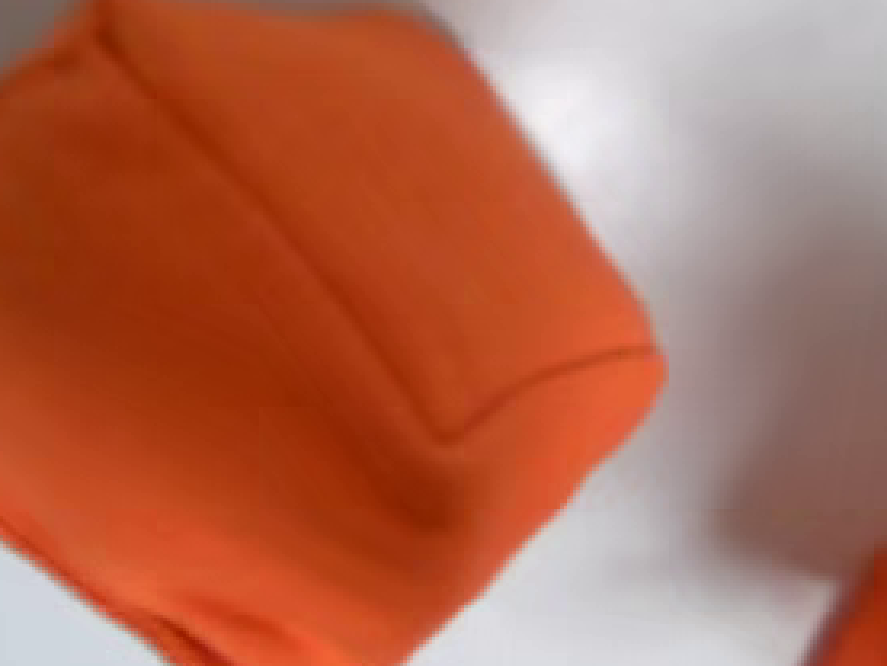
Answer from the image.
Tell me how wide the orange bag @ x=260, y=334 is. Tell me briefly. The orange bag @ x=260, y=334: about 6.9 cm.
Depth reading at the orange bag @ x=260, y=334? Tell me briefly. Roughly 9.7 cm from the viewpoint.
